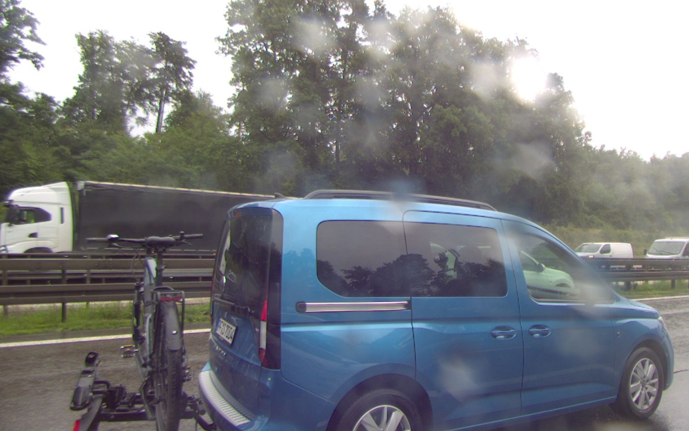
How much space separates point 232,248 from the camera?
2.50 m

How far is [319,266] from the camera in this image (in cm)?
276

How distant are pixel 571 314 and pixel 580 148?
73564mm

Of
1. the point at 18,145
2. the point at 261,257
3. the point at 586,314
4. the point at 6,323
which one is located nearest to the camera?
the point at 261,257

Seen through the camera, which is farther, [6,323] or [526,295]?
[6,323]

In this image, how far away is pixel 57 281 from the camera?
983 cm

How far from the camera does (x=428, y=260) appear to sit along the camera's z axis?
2.99 meters

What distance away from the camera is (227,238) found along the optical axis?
261 cm

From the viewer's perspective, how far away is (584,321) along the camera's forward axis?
361cm

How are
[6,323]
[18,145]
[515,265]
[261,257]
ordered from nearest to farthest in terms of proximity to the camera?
1. [261,257]
2. [515,265]
3. [6,323]
4. [18,145]

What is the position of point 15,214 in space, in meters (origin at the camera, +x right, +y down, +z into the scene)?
(-20.70, -0.02, 31.23)

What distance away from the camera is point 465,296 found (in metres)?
3.10

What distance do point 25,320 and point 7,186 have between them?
38147 mm

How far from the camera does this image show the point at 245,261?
100 inches

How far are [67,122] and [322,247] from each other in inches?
3088

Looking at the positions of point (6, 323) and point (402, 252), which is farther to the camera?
point (6, 323)

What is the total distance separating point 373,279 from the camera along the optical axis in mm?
2807

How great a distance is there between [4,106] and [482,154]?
48.2 m

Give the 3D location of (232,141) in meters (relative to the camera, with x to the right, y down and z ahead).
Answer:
(-9.85, -6.29, 42.75)

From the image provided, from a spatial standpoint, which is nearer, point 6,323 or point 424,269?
point 424,269

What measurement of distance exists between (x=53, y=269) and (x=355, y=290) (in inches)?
382

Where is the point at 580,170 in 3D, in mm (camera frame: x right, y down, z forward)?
(33811, -6213, 65037)

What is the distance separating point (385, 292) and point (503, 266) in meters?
0.99
